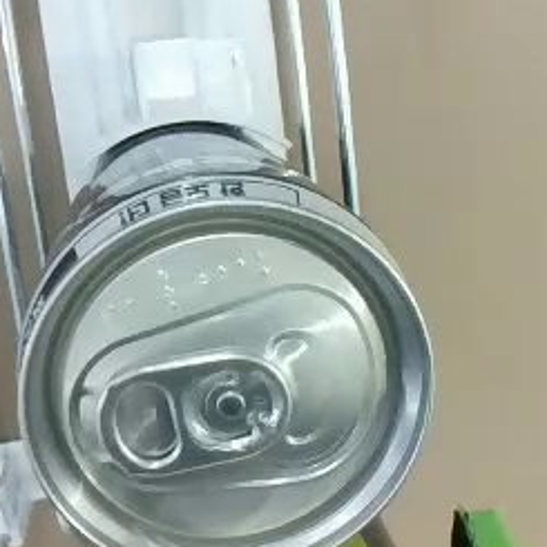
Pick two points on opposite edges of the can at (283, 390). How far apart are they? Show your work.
Real size ≈ 5.5 cm
Edge pixels: (40, 279), (415, 451)
Apparent size = √((415 − 40)² + (451 − 279)²) = 413 px
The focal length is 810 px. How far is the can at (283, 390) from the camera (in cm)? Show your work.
Depth = focal length × real size / apparent size = 810 × 5.5 / 413 = 10.8 cm
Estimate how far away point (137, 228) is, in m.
0.098
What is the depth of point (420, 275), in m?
0.256
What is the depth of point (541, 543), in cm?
29.7
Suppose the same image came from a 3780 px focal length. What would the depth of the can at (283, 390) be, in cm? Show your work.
Depth = focal length × real size / apparent size = 3780 × 5.5 / 413 = 50.3 cm
